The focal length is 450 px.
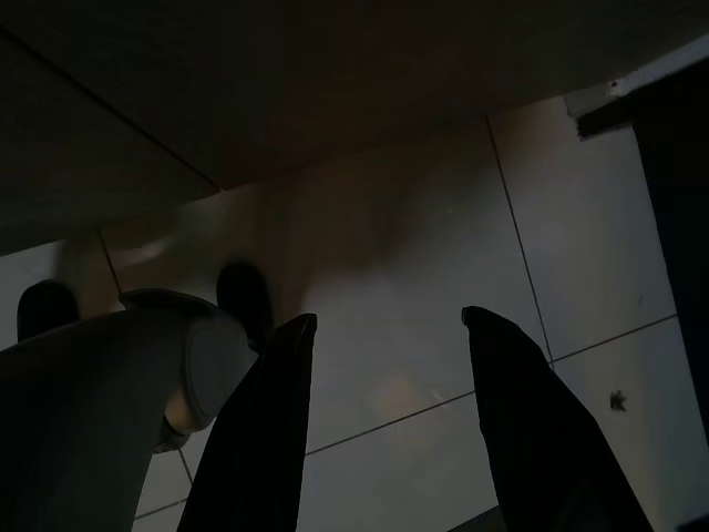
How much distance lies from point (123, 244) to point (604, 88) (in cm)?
67.5

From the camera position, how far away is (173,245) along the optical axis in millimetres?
569

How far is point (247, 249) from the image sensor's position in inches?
22.97

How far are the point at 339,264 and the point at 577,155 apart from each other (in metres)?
0.385

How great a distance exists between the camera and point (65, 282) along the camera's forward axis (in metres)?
0.552

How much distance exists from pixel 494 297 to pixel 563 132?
0.261m

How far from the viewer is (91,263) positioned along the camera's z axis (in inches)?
21.90

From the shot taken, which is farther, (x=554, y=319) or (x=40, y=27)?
(x=554, y=319)

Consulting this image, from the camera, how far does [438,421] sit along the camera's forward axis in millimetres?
639

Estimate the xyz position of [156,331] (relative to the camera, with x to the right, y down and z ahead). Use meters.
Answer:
(-0.099, 0.037, 0.223)

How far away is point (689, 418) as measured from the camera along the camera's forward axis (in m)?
0.694

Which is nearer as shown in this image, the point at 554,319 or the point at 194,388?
the point at 194,388

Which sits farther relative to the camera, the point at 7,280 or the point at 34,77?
the point at 7,280

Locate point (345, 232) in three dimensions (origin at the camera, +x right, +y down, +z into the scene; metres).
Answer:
(-0.013, -0.035, 0.604)

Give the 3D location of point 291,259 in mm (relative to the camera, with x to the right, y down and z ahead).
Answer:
(-83, 2, 594)

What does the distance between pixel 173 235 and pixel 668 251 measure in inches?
28.10

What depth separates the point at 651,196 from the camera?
26.49 inches

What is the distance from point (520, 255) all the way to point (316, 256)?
29.4cm

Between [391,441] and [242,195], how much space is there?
398mm

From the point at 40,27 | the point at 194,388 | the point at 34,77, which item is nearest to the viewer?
the point at 40,27

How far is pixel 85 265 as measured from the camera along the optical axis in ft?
1.822

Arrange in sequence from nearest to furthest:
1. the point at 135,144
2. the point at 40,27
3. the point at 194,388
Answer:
1. the point at 40,27
2. the point at 194,388
3. the point at 135,144

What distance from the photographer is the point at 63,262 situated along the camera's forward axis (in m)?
0.552
